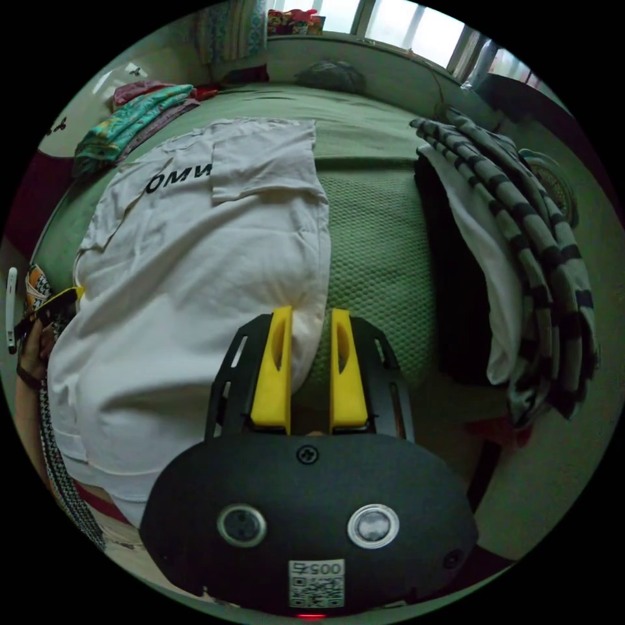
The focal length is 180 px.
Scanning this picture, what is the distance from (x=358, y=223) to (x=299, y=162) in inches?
5.05

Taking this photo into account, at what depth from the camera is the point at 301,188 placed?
202mm

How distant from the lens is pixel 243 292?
16.9 centimetres

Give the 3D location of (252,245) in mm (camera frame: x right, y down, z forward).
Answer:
(-66, -76, 179)

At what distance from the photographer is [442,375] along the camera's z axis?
0.163m

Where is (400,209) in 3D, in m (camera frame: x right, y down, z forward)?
(0.121, -0.152, 0.216)

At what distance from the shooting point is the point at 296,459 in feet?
0.142

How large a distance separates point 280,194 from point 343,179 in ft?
0.335

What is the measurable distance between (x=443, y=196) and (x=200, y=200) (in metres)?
0.313

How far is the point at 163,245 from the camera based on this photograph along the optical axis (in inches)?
6.70

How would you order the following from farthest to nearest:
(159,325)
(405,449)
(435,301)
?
(435,301)
(159,325)
(405,449)

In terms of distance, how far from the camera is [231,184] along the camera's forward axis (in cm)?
19.6

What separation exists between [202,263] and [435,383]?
27.8 centimetres

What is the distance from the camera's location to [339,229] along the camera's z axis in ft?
0.667

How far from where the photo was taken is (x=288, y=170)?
0.204 metres

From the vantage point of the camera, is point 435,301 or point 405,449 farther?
point 435,301

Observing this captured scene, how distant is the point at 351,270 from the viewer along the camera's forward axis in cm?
18.7

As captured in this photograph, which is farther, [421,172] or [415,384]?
[421,172]

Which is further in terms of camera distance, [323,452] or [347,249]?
[347,249]

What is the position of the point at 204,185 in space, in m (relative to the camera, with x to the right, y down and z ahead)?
(-0.161, -0.188, 0.195)

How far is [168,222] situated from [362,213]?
263 millimetres

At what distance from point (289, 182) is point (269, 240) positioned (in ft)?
0.324

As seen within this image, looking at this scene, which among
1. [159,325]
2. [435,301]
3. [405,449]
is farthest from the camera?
[435,301]
